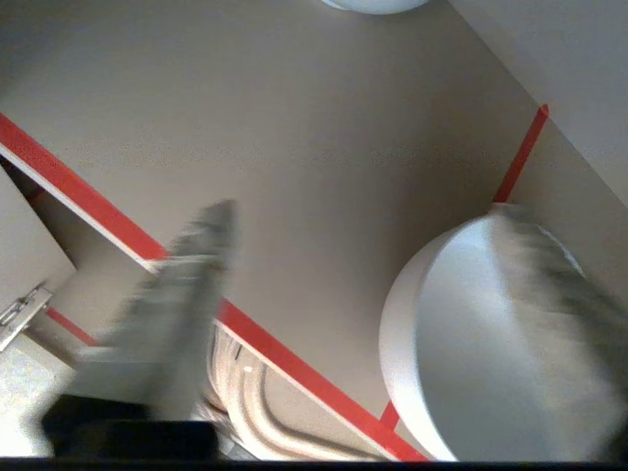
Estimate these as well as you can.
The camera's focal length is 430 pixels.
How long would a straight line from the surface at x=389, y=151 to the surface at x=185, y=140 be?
11.8 centimetres.

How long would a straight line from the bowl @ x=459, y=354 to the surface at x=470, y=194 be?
11.2 centimetres.

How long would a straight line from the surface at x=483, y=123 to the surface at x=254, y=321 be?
21.2 centimetres.

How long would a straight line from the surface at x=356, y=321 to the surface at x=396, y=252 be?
4.7 centimetres.

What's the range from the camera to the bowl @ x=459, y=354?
21.1 centimetres.

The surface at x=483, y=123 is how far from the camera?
29.5 centimetres.

